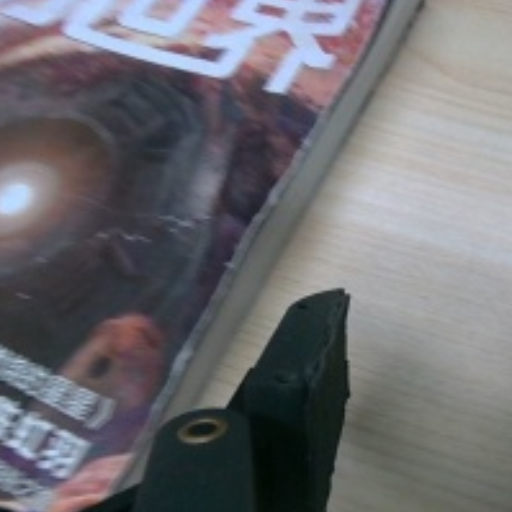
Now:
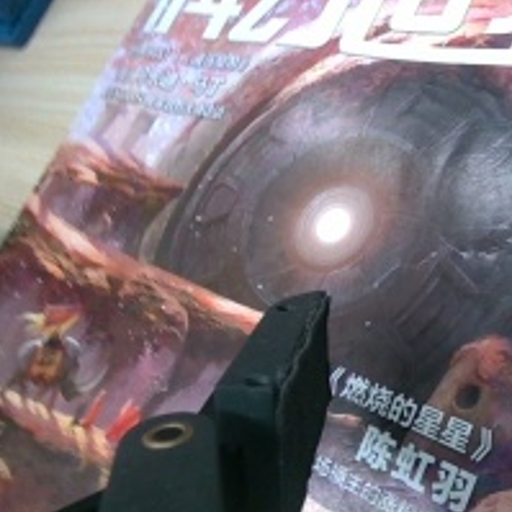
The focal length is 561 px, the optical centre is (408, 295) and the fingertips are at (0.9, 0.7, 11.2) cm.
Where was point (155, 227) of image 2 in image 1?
out of view
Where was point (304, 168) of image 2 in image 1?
out of view
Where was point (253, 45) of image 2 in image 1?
out of view
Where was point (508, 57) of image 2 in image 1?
[214, 69]
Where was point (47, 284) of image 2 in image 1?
out of view
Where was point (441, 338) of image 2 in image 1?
[89, 313]
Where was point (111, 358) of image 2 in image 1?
out of view
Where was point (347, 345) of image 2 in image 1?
out of view
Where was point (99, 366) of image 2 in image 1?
out of view
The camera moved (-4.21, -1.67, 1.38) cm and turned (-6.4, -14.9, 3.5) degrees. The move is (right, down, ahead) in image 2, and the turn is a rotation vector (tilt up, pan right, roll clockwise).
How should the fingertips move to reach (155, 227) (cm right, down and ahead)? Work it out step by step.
Match in image 1: out of view, so can't triangulate
Estimated depth ≈ 15.9 cm
Right of the camera = (x - centre x) × depth / focal length = (155 - 408) × 15.9 / 561 = -7.2 cm
Down from the camera = (y - centre y) × depth / focal length = (227 - 295) × 15.9 / 561 = -1.9 cm
Offset = (right, down, depth) - fingertips = (-7.2, -1.9, 15.9) - (0.9, 0.7, 11.2) = (-8.1, -2.6, 4.7) cm
Between the fingers? no
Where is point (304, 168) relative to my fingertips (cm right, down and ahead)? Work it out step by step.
Match in image 1: out of view, so can't triangulate
Estimated depth ≈ 14.7 cm
Right of the camera = (x - centre x) × depth / focal length = (304 - 408) × 14.7 / 561 = -2.7 cm
Down from the camera = (y - centre y) × depth / focal length = (168 - 295) × 14.7 / 561 = -3.3 cm
Offset = (right, down, depth) - fingertips = (-2.7, -3.3, 14.7) - (0.9, 0.7, 11.2) = (-3.6, -4.0, 3.5) cm
Between the fingers? no
